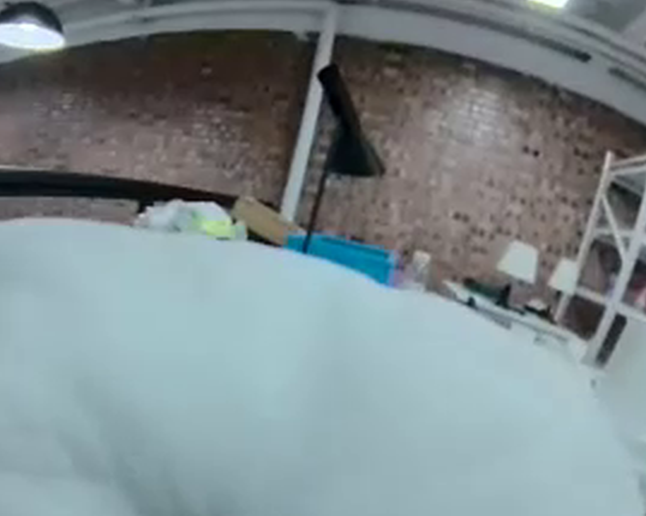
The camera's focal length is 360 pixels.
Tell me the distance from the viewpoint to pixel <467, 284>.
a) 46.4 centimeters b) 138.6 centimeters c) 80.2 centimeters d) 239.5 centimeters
d

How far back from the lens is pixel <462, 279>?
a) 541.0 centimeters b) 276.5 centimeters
b

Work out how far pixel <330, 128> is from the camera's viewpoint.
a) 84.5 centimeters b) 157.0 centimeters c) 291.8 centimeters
c

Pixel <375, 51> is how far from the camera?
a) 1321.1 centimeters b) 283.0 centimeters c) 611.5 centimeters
b

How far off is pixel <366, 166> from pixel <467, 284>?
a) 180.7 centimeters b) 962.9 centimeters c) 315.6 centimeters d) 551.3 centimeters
a

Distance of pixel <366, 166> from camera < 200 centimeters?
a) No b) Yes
b

